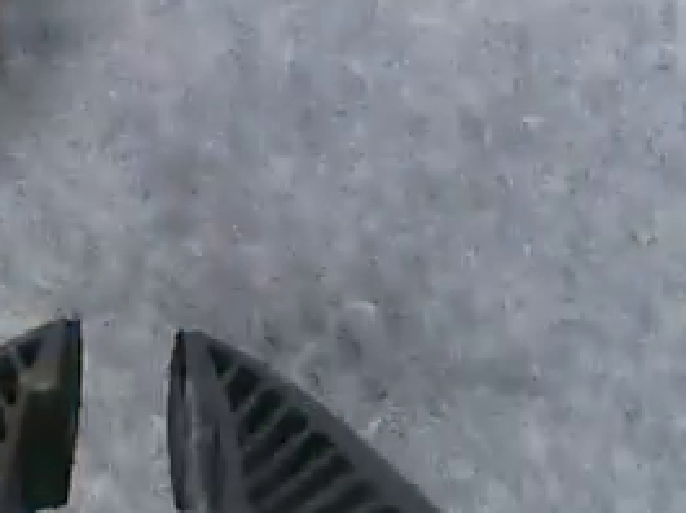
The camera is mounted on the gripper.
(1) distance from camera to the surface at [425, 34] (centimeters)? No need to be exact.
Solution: 26 centimeters.
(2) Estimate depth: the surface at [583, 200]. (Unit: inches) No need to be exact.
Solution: 10 inches.
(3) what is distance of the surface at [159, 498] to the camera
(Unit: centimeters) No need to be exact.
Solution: 21 centimeters.
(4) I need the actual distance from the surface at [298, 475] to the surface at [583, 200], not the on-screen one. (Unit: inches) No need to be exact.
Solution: 6 inches.
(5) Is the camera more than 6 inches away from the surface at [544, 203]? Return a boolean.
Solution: True
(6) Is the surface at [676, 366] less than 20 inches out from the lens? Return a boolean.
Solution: True
